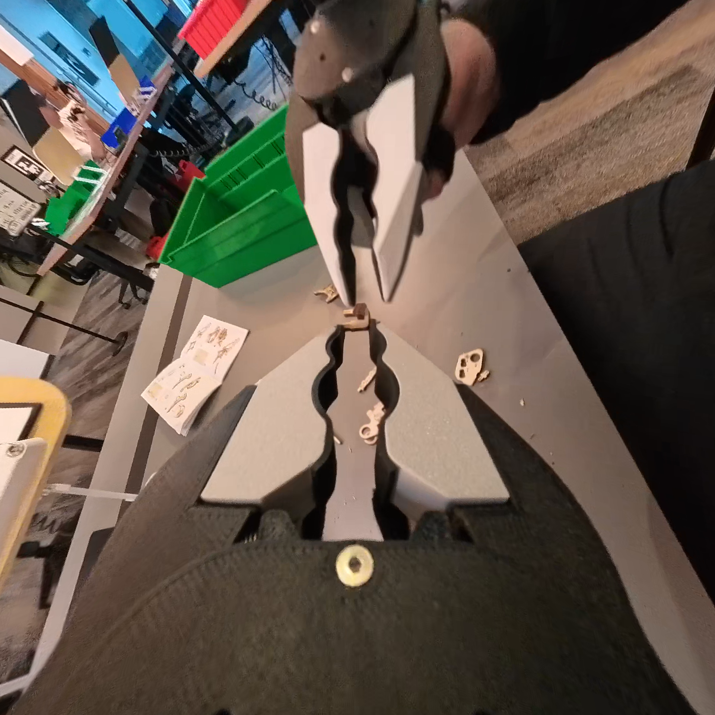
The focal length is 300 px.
Of pixel (28, 382) and pixel (209, 315), the more distant from the viewpoint is pixel (209, 315).
The Euclidean distance from pixel (570, 158) to pixel (395, 73) measures 51 inches.
Pixel (570, 158) appears at a camera distance of 41 inches.
Between pixel (146, 140) and pixel (395, 73), the greater distance from the camera belongs to pixel (146, 140).
